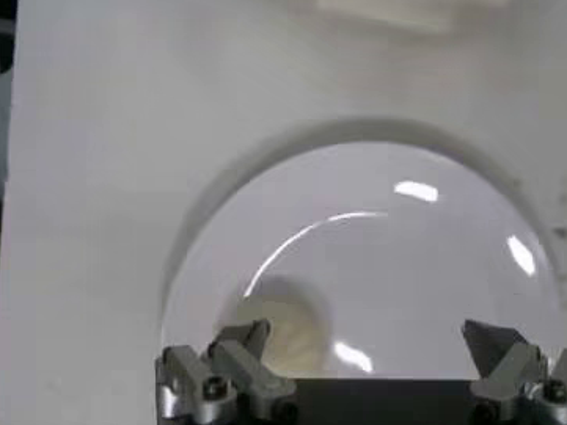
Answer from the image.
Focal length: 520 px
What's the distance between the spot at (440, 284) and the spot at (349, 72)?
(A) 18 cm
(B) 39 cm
A
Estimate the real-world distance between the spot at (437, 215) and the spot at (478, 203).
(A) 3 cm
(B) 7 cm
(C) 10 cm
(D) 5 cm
A
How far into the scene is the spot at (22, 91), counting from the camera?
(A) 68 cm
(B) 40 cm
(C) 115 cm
B
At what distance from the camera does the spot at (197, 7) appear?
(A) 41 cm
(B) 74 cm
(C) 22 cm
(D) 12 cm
A
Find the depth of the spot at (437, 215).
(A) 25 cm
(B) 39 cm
B
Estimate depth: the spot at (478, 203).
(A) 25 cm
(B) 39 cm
B
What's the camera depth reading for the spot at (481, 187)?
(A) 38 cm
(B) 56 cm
A
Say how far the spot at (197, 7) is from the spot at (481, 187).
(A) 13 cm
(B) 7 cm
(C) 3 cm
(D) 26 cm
D
